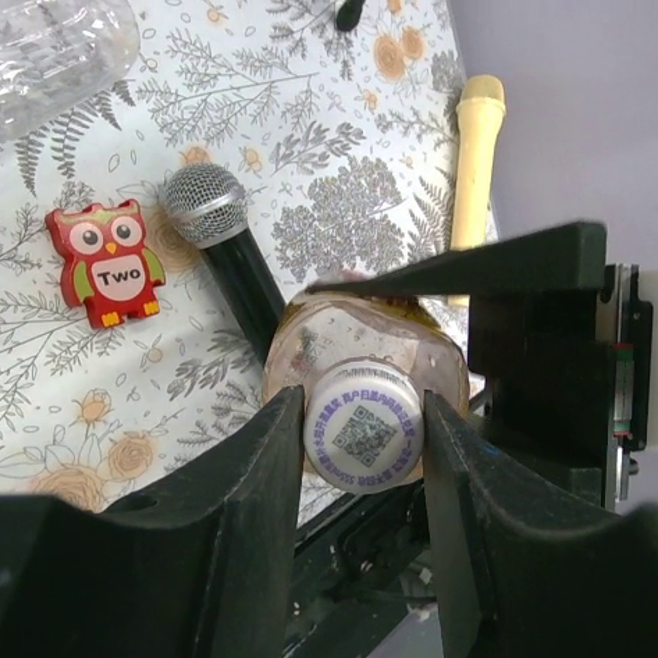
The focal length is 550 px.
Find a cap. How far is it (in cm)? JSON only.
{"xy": [362, 430], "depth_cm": 13.5}
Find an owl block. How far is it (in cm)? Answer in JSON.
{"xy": [111, 274], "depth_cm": 31.3}
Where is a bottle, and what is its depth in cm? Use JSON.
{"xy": [366, 358], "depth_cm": 14.8}
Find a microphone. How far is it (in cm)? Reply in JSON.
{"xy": [205, 201], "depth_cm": 32.2}
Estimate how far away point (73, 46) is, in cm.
28.4
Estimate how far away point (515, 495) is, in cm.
7.9
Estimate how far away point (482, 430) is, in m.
0.215
